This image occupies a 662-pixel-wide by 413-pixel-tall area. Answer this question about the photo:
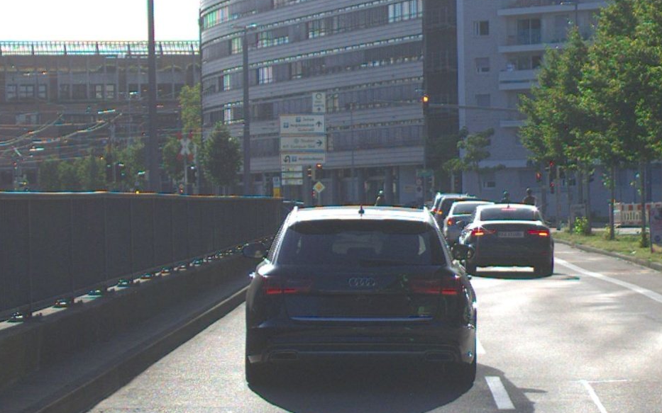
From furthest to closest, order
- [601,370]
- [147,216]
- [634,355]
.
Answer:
1. [147,216]
2. [634,355]
3. [601,370]

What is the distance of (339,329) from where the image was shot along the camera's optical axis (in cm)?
1807

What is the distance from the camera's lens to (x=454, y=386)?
1861 cm

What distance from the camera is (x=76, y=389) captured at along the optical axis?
16571 millimetres

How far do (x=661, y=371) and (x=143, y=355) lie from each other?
428 cm

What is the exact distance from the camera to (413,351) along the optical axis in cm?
1815

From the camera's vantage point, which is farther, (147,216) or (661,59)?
(661,59)

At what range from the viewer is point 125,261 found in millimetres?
24220

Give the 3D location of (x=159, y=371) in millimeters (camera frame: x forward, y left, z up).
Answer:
(19968, 1405, -1347)

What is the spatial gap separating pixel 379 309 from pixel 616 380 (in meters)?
2.39

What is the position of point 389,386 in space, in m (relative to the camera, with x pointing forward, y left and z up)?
(18.65, -0.45, -1.38)

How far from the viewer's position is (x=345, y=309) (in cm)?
1789

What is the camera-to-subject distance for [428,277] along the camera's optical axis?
18095mm

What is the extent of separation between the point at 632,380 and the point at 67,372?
456 cm

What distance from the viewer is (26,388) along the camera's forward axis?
650 inches

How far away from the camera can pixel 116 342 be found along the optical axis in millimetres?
21410

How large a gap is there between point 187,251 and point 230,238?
6975mm

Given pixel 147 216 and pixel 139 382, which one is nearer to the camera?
pixel 139 382

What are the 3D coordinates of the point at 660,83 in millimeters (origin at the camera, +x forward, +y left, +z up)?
(56401, -7667, 2854)

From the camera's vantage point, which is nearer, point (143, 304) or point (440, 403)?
point (440, 403)

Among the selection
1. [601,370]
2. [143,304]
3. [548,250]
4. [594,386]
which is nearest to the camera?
[594,386]

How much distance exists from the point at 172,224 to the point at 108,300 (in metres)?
7.28

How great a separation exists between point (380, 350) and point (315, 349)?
19.3 inches
